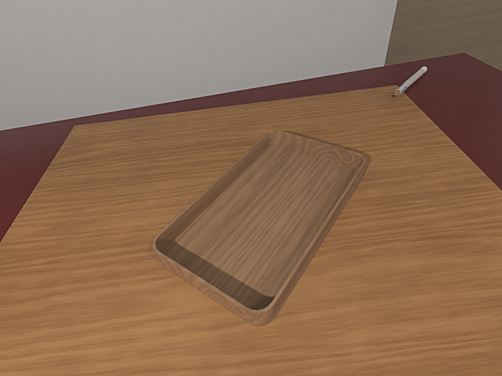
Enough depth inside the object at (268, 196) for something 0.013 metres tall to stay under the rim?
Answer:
Yes.
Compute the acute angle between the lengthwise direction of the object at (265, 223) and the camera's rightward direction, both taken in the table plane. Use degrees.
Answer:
55
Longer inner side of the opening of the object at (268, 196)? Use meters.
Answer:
0.189
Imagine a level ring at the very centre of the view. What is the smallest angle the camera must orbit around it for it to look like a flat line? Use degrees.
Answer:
43
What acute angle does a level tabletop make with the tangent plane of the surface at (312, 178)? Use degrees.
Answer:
0
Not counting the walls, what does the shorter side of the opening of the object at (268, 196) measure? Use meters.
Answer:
0.109
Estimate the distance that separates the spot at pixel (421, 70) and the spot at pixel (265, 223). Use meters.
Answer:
0.362
